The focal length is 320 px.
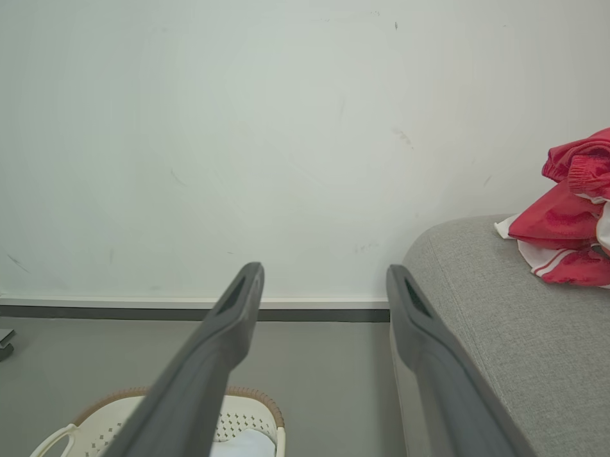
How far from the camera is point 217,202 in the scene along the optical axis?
653mm

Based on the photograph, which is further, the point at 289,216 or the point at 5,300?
the point at 5,300

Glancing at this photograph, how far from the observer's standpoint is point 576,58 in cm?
45.8

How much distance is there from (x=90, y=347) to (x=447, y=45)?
38.26 inches

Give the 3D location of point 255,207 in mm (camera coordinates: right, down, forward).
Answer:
(-102, -42, 647)

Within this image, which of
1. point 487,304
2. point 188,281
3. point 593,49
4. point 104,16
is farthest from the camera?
point 188,281

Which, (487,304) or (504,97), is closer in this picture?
(487,304)

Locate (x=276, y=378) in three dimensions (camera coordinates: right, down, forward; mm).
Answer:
(-62, 313, 633)

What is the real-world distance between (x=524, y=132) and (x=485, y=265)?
1.058ft

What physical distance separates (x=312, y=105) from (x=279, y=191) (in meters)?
0.171

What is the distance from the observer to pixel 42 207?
70.5 cm

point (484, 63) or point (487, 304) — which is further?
point (484, 63)

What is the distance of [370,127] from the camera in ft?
1.803

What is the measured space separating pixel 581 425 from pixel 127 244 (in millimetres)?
808

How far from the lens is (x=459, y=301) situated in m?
0.318

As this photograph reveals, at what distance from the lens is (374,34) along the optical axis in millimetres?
488

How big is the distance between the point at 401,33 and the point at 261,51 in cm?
22.0

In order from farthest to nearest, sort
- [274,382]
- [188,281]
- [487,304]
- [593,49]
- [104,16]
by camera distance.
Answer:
[188,281], [274,382], [104,16], [593,49], [487,304]

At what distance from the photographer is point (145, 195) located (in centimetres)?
66.3

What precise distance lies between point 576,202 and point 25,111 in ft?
2.836

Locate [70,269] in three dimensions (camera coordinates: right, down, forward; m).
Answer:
(-0.574, 0.101, 0.779)

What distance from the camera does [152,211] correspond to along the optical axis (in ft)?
2.226

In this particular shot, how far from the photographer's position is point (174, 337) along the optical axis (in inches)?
29.94
